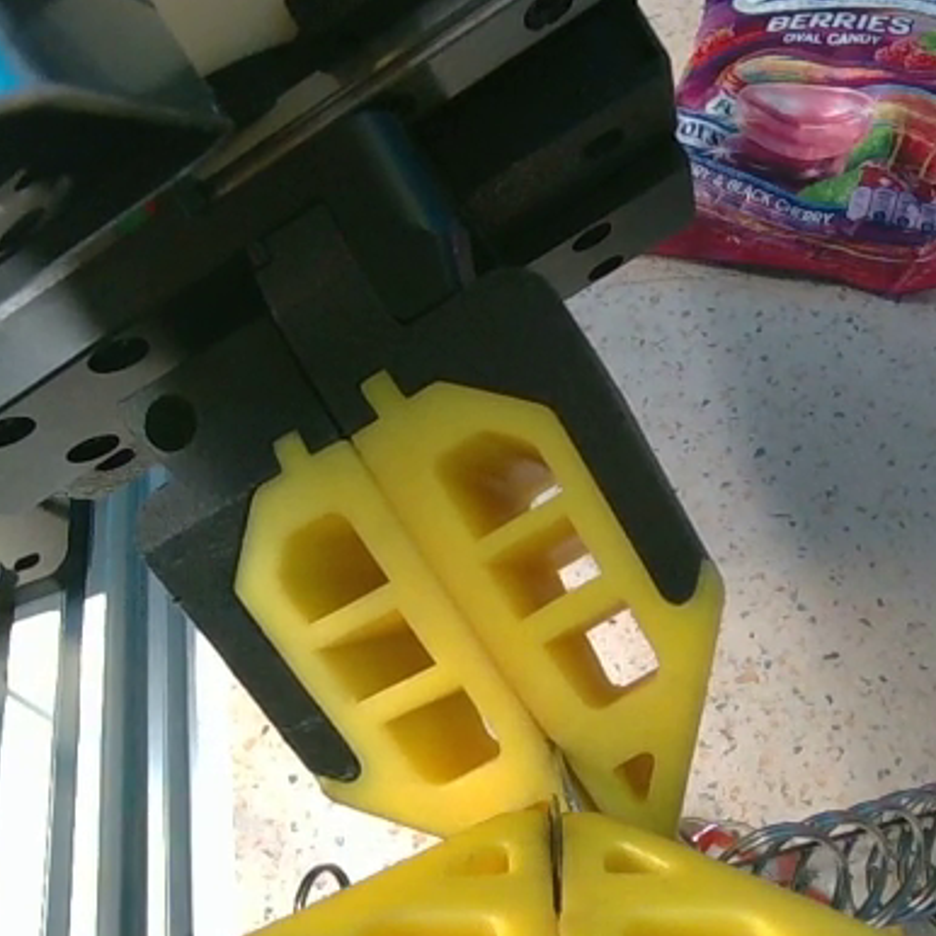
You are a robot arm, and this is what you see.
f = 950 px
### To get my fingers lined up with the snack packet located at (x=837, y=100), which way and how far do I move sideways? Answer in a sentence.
In the left-right direction, the snack packet located at (x=837, y=100) is displaced from the claw by 10.3 centimeters to the right.

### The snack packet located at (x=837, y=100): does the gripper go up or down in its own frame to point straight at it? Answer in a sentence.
In the gripper frame, pointing straight at the snack packet located at (x=837, y=100) requires the gripper to move up.

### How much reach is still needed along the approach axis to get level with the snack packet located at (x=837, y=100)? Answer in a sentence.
Measured along the approach axis, the fingertips are short of the snack packet located at (x=837, y=100) by 30.5 centimeters.

